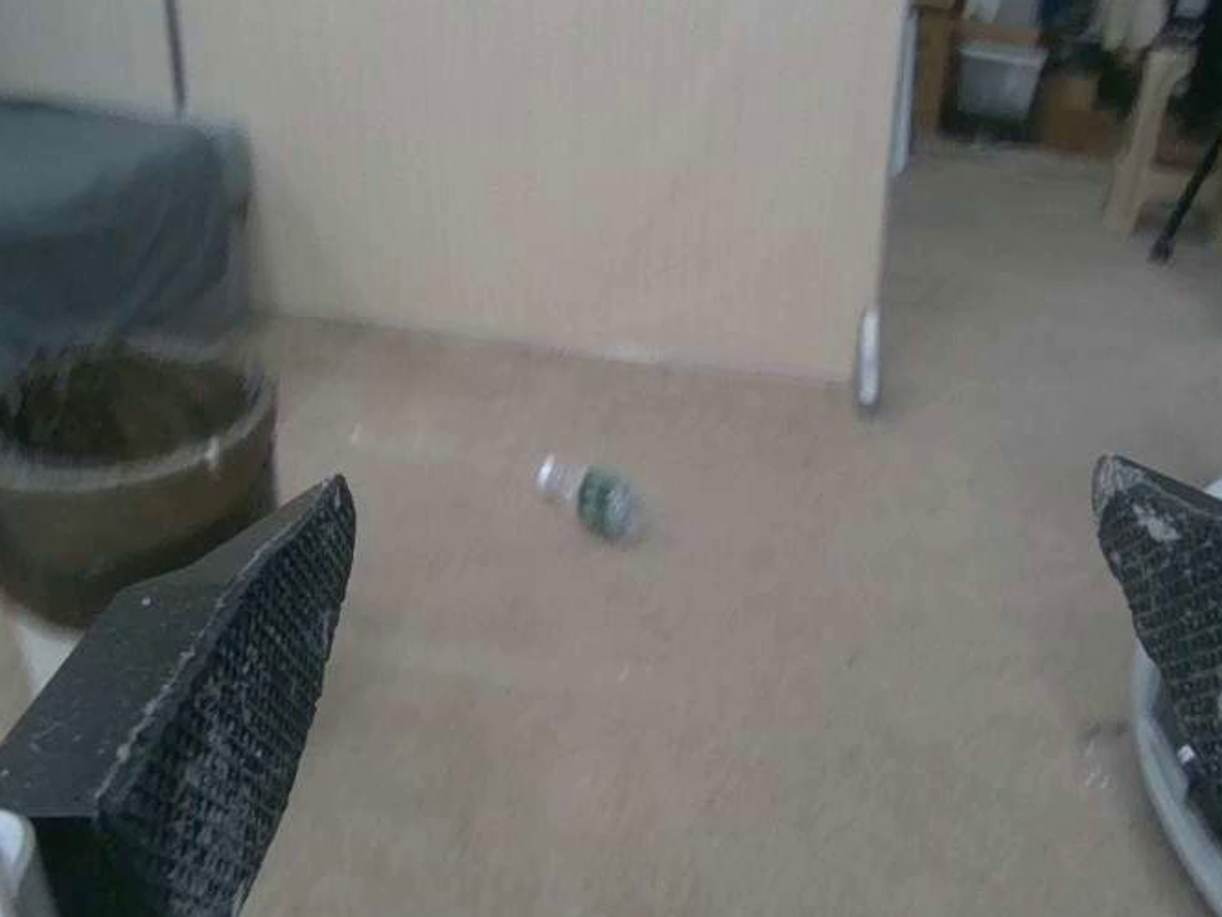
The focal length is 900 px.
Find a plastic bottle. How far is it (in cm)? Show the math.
Location: (593, 496)
Opposite edges: (546, 457), (636, 530)
Size in the image = sqrt((636 - 546)^2 + (530 - 457)^2) = 116 px
Physical size: about 15.4 cm
Distance = focal length * physical size / size in the image = 900 * 15.4 / 116 = 119.5 cm
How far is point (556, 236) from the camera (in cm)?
160.8
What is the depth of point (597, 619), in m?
1.024
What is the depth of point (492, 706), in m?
0.894
